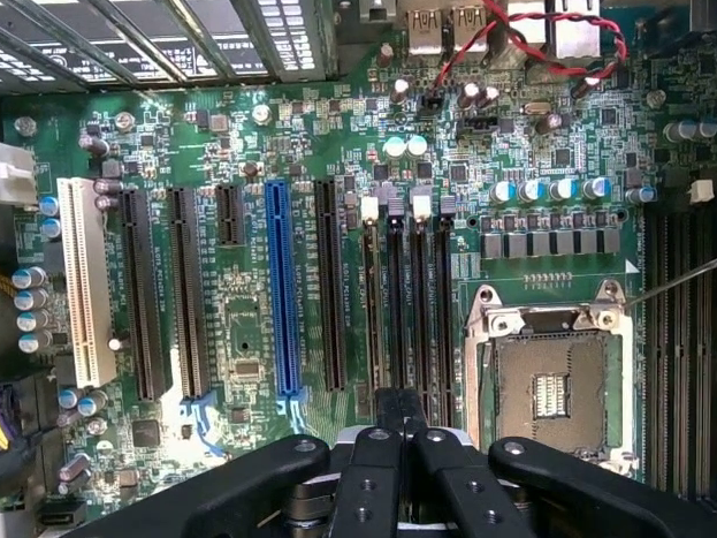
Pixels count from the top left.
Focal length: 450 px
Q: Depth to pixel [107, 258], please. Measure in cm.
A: About 19.7 centimeters.
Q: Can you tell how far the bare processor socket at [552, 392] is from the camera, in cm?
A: About 20.3 centimeters.
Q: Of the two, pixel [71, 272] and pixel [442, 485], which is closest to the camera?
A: Pixel [442, 485].
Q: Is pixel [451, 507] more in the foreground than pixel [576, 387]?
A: Yes.
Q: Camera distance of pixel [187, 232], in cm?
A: About 19.1 centimeters.
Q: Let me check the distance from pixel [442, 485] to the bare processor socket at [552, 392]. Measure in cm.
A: About 13.6 centimeters.
